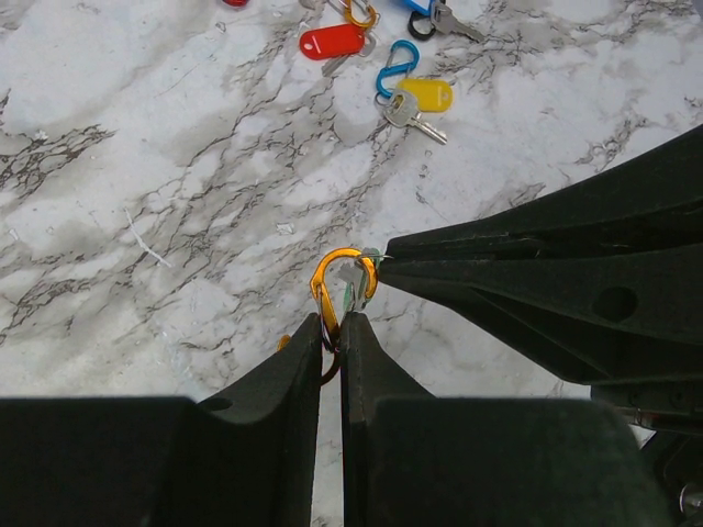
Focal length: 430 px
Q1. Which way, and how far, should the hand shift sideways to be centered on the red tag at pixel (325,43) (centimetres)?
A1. left 1.2

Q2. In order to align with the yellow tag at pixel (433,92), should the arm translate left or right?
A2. right

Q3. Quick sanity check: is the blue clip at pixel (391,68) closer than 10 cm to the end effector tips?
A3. no

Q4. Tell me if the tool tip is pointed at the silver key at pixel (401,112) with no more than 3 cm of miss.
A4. no

